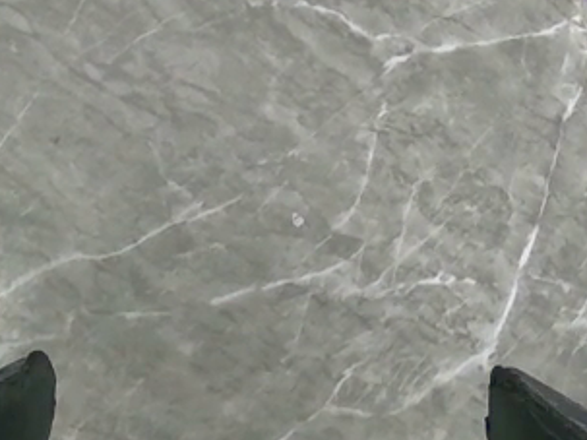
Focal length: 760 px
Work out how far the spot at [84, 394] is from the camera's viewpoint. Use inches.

It's roughly 13.4 in from the lens.

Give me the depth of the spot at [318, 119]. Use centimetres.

Looks like 42.3 cm.

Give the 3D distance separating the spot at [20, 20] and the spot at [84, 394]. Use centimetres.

The distance is about 17.4 cm.

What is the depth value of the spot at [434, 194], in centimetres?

45.2 cm.

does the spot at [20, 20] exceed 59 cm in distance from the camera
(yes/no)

no

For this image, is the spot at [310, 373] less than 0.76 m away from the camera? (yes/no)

yes

